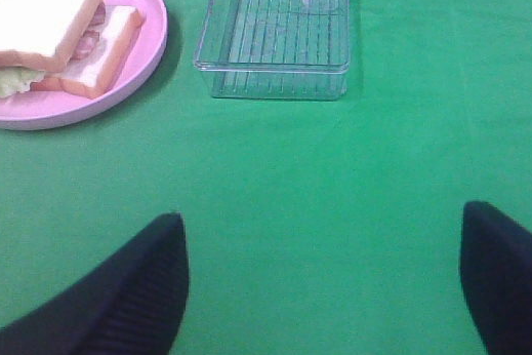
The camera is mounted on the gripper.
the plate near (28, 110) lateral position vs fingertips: 9.4 inches to the left
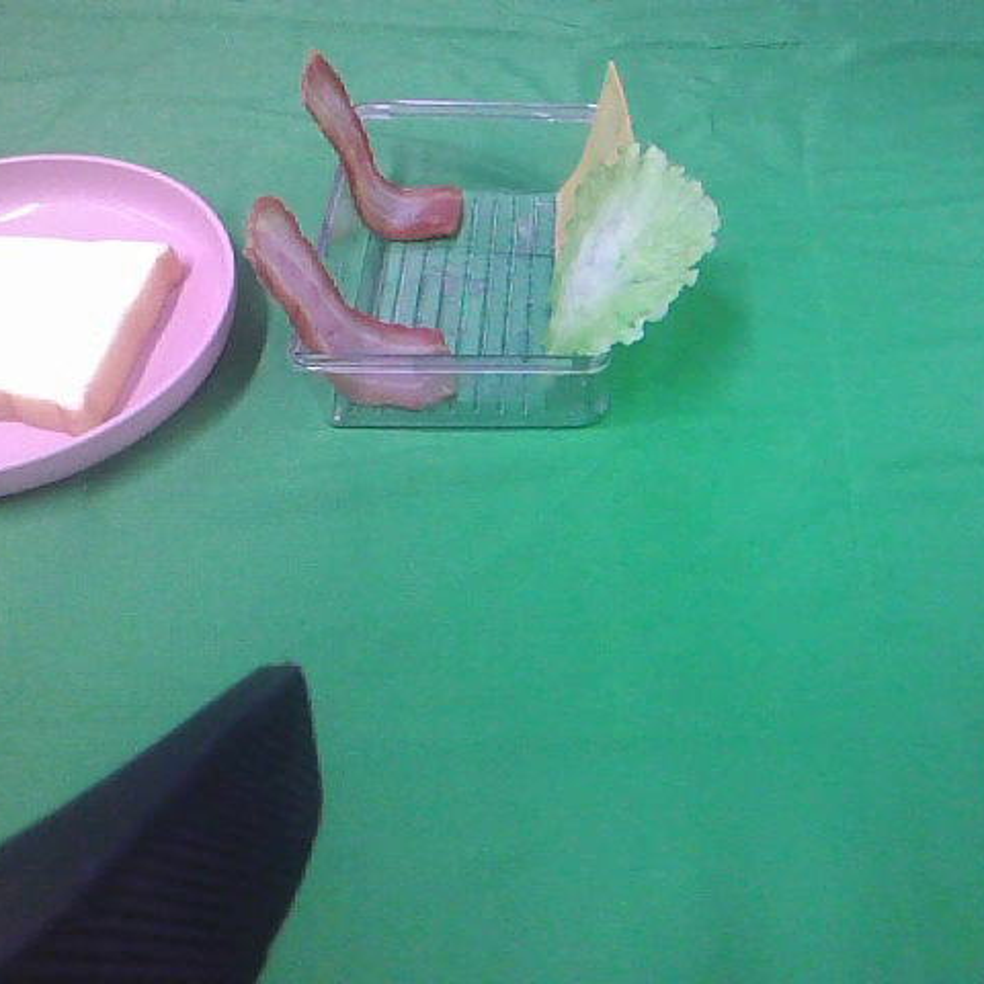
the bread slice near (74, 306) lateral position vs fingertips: 9.3 inches to the left
